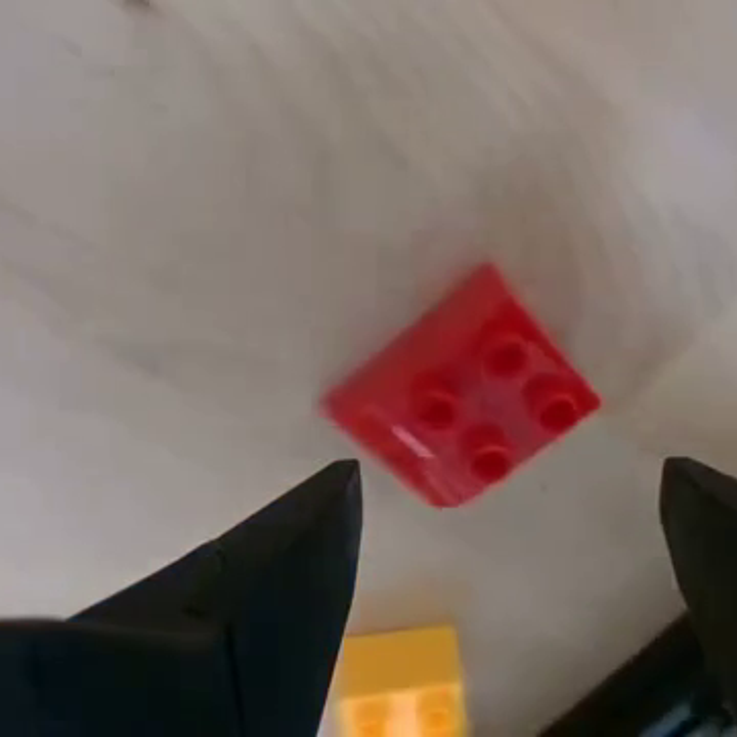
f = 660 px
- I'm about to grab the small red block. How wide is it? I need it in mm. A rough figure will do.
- approximately 44 mm
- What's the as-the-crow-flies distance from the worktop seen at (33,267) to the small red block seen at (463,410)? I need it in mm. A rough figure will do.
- approximately 87 mm
